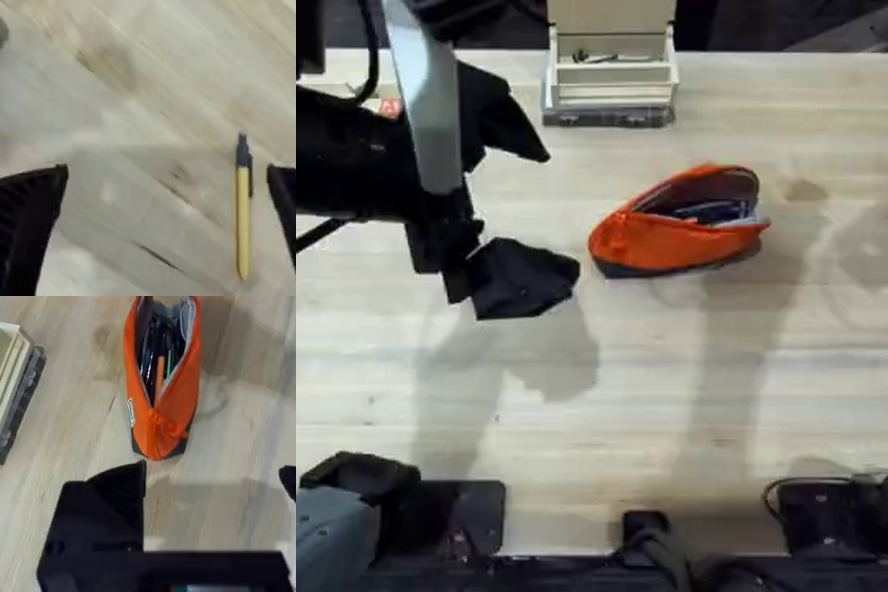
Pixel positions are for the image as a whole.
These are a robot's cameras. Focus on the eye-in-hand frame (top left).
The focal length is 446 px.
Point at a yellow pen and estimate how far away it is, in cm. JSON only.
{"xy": [242, 220], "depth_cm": 44.3}
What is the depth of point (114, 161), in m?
0.418
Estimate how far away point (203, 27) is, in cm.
44.1
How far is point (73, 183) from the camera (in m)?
0.409
